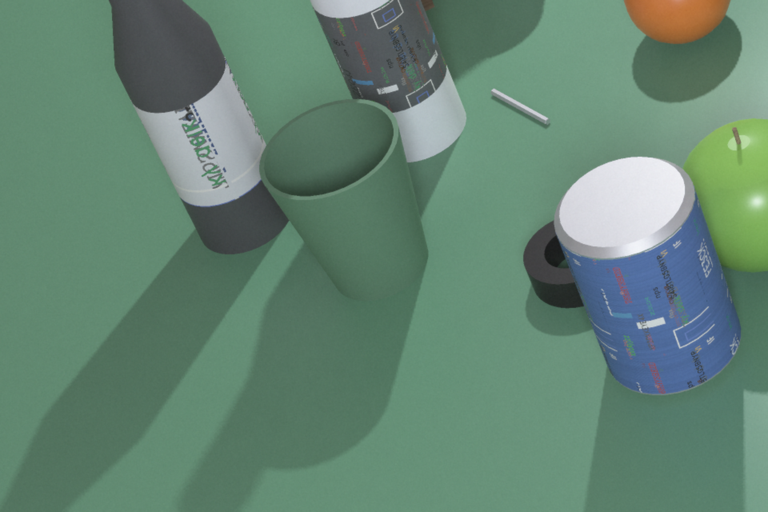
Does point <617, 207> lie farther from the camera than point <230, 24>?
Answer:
no
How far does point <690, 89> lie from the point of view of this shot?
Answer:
1.6 m
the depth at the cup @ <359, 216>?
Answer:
1.5 m
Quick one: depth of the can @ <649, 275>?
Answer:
1.4 m
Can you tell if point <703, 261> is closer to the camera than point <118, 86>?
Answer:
yes
